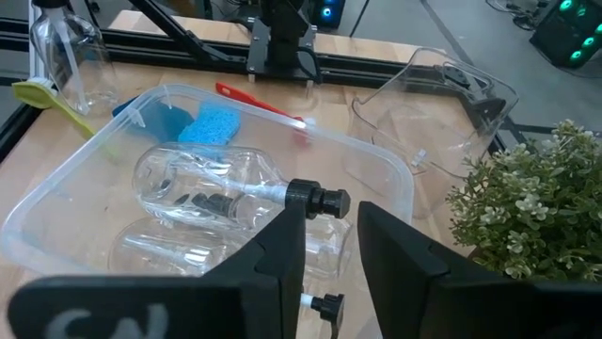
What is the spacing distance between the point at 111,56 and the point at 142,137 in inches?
13.70

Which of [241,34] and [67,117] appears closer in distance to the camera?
[67,117]

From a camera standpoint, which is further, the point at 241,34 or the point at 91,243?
the point at 241,34

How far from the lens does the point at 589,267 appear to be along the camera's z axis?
0.21 m

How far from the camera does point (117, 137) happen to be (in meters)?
0.26

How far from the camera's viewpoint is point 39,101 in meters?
0.44

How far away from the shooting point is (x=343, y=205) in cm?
22.8

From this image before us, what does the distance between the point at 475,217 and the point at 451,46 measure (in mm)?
2847

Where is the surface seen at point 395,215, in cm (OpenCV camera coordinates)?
(7.4, 3.6, 23.5)

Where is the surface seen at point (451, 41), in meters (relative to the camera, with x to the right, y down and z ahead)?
(1.342, -1.120, 2.683)

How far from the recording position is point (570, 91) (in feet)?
7.96

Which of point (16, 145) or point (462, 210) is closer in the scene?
point (462, 210)

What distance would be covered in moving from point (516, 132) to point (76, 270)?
2.41 m

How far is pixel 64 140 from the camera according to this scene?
16.41 inches

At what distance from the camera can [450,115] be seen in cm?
57.5

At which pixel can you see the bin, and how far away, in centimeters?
(56, 212), 21.7 centimeters

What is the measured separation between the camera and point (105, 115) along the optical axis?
456 mm

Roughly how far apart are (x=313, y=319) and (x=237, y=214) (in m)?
0.15
